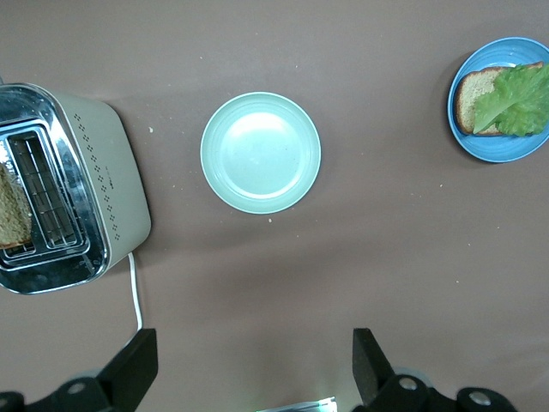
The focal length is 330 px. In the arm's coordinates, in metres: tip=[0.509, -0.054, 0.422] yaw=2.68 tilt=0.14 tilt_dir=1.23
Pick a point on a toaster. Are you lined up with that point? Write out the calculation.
Toaster: pixel (65, 149)
Spot straight below the gripper: (267, 190)
Error right in the image ≈ -0.231 m
Error up in the image ≈ 0.084 m
Image right, in the arm's axes = (cos(yaw), sin(yaw)) = (cos(2.68), sin(2.68)) = (-0.895, 0.445)
Image up, in the arm's axes = (-sin(yaw), cos(yaw)) = (-0.445, -0.895)
Move = error right × image right + error up × image up = -0.231 × (-0.895, 0.445) + 0.084 × (-0.445, -0.895) = (0.169, -0.178) m
New position = tip + move = (0.509, -0.054) + (0.169, -0.178) = (0.678, -0.232) m
Length of the move = √(0.169² + (-0.178)²) = 0.245 m
Lined up (within 0.02 m)? 0.245 ≥ 0.02, so no
